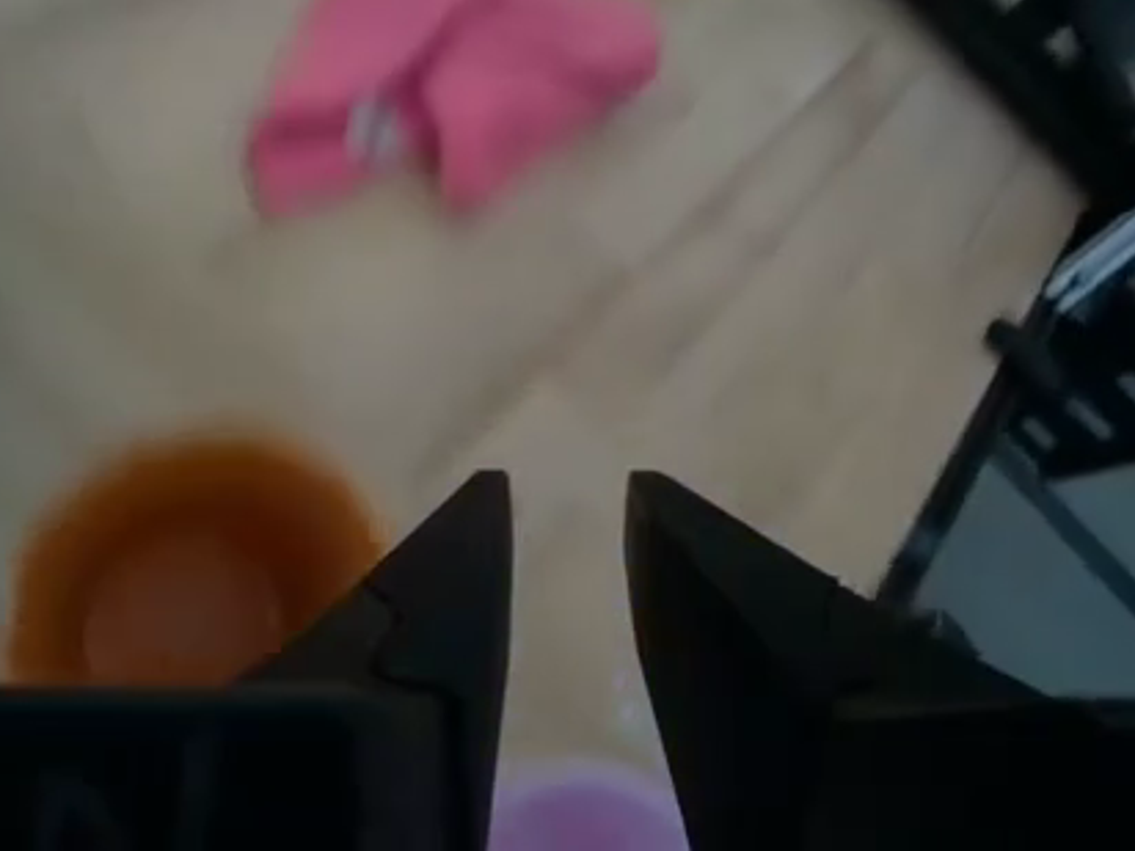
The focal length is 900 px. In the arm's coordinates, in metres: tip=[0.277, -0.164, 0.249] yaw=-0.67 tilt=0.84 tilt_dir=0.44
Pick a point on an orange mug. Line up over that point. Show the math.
Orange mug: at (188, 560)
Going straight down, the gripper lands at: (202, 654)
Gap right in the picture ~ -0.018 m
Gap up in the picture ~ 0.024 m
Picture right, in the arm's axes = (cos(yaw), sin(yaw)) = (cos(-0.67), sin(-0.67)) = (0.784, -0.621)
Picture up, in the arm's axes = (-sin(yaw), cos(yaw)) = (0.621, 0.784)
Move = gap right * picture right + gap up * picture up = -0.018 * (0.784, -0.621) + 0.024 * (0.621, 0.784) = (0.001, 0.030) m
Goal = tip + move = (0.277, -0.164) + (0.001, 0.030) = (0.278, -0.134) m
Length of the move = sqrt(0.001**2 + 0.030**2) = 0.030 m
Lined up before moving (within 0.02 m)? 0.030 >= 0.02, so no
